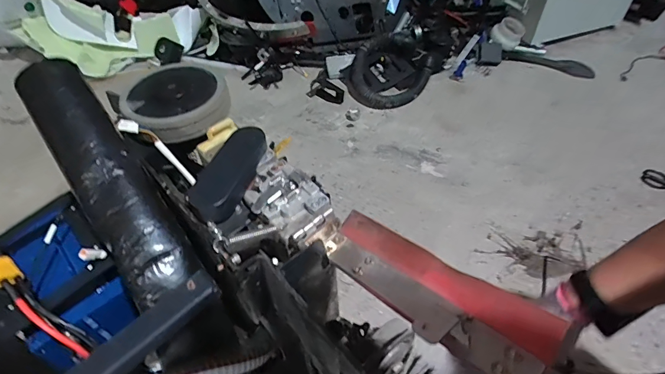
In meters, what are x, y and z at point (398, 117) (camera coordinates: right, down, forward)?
(0.181, -0.192, 1.106)

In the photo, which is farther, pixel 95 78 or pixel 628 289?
pixel 95 78

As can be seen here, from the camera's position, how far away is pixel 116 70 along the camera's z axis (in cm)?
123.8

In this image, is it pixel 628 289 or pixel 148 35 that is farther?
pixel 148 35

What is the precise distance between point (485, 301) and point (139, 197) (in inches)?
13.01

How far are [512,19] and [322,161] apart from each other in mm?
772

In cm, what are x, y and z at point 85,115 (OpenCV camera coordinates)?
(-25.7, -7.4, 41.9)

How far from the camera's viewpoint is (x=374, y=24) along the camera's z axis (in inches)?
46.90

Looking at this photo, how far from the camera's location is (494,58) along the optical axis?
1.239 meters

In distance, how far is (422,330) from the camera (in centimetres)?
27.2

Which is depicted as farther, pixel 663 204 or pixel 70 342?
pixel 663 204

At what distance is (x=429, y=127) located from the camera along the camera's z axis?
1.080 m

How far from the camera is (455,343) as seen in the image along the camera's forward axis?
29.1 centimetres

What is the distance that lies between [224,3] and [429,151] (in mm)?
785

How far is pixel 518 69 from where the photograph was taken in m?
1.259

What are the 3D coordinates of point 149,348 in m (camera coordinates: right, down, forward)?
(-0.145, 0.128, 0.319)

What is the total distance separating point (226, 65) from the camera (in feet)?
4.118

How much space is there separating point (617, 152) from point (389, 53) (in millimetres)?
689

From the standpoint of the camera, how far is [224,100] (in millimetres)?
569

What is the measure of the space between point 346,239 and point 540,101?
1033mm

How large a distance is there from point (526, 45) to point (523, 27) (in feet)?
0.198

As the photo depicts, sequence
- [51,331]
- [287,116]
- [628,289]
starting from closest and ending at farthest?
[51,331]
[628,289]
[287,116]

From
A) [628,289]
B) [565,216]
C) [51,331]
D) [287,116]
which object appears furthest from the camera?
[287,116]
